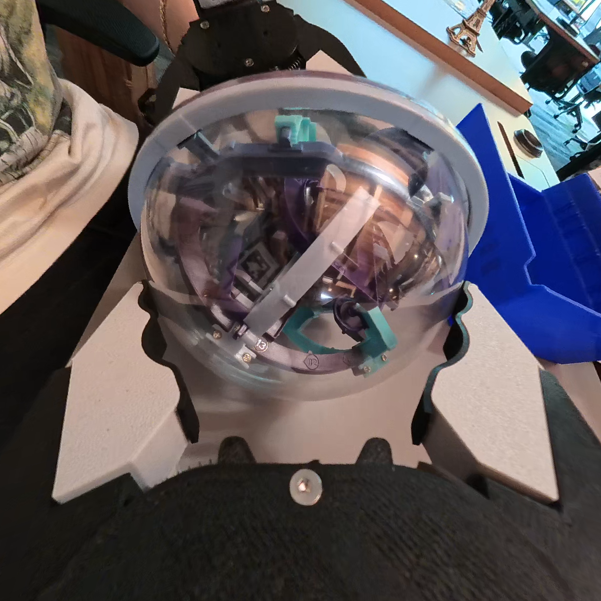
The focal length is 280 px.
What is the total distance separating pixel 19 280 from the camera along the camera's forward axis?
0.227 meters

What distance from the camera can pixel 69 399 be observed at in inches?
2.77

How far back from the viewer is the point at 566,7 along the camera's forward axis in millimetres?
3296

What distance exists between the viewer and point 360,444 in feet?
0.698

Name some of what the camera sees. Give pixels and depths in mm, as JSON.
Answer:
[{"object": "small tower model", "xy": [465, 29], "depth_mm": 702}, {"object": "white desk", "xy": [404, 51], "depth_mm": 613}]

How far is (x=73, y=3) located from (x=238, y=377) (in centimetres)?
50.0

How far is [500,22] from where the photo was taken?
2984mm

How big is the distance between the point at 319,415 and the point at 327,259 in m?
0.156

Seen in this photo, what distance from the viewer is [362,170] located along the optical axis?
92 millimetres

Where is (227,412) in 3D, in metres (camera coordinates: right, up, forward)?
(-0.048, -0.074, 0.187)

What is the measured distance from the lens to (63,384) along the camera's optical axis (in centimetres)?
7.4

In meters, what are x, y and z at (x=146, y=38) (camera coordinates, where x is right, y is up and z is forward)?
(-0.201, 0.344, 0.359)

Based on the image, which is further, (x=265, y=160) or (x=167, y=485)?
(x=265, y=160)

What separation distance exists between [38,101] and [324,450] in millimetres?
366

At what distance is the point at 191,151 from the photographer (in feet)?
0.313

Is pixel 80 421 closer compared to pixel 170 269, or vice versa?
pixel 80 421

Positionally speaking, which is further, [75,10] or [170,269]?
[75,10]

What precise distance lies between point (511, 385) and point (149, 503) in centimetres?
8.5
